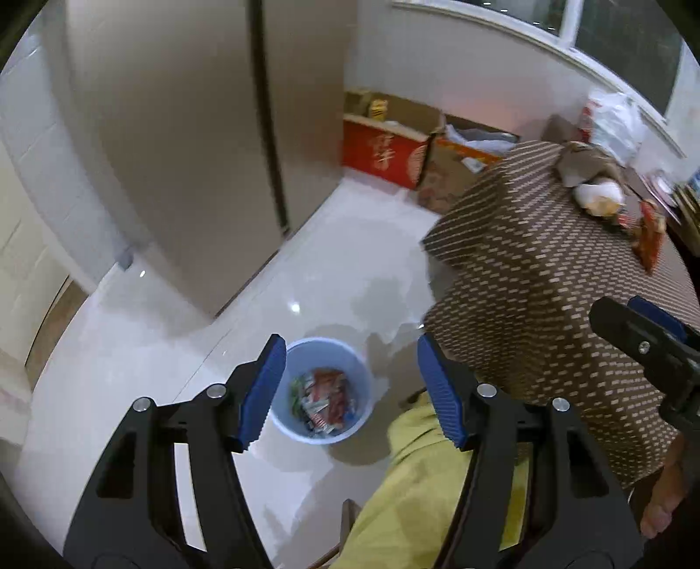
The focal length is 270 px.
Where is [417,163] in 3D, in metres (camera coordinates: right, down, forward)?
(0.309, -0.509, 1.173)

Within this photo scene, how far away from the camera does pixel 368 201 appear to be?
125.9cm

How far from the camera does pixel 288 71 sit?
1.966 feet

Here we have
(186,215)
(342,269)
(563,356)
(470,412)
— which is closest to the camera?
(470,412)

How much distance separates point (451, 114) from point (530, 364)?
1115 millimetres

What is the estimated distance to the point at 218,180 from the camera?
24.28 inches

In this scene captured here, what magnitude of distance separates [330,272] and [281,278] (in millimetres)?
187

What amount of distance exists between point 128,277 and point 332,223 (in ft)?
3.338

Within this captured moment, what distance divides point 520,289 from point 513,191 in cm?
11.0

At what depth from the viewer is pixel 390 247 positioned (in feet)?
3.626

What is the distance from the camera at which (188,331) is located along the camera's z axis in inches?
33.28

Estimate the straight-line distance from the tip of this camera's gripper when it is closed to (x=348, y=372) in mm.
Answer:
583

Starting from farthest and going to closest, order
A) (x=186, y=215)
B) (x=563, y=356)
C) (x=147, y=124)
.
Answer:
(x=186, y=215)
(x=147, y=124)
(x=563, y=356)

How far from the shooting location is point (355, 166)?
4.508 ft

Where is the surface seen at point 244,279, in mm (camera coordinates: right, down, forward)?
(-388, 29, 928)

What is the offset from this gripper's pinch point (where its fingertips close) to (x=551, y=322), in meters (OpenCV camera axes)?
(0.170, 0.008, 0.050)

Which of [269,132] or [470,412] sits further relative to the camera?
[269,132]

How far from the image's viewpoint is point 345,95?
109.4 cm

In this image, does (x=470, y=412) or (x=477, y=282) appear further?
(x=477, y=282)

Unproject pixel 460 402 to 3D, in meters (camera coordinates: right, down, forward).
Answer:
(0.035, 0.041, 0.073)

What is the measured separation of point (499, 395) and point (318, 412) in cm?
72.0

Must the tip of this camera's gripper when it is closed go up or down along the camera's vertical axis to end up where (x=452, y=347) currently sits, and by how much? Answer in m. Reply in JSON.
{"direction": "down", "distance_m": 0.071}

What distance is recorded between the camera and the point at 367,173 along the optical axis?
1381 mm

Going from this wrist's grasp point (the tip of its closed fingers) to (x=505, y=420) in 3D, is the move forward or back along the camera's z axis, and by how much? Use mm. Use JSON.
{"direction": "back", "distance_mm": 70}

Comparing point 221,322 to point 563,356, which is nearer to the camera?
point 563,356

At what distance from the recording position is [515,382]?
0.818 ft

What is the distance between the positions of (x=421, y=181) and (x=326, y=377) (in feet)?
3.256
